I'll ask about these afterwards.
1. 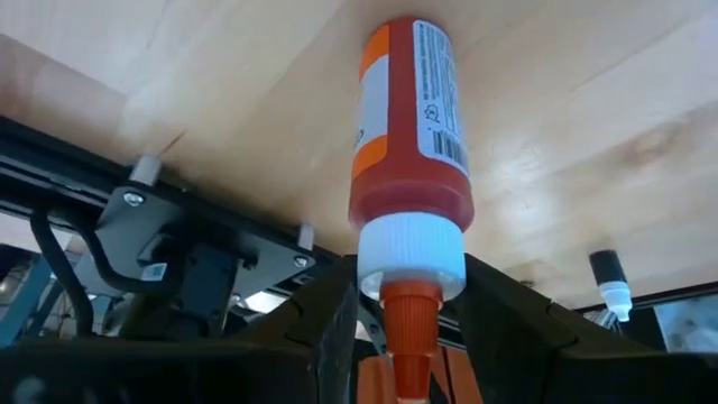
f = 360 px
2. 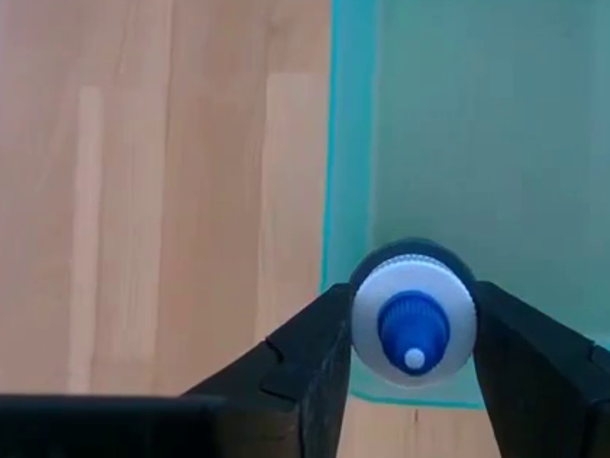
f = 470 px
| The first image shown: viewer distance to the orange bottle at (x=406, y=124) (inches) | 3.9 |
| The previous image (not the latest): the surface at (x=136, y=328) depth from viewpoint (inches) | 7.7 |
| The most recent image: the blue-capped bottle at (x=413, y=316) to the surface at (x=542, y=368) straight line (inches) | 1.0 |
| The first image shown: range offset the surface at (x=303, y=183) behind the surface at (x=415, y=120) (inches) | 4.1 |
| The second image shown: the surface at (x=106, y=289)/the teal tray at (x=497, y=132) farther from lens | surface at (x=106, y=289) |
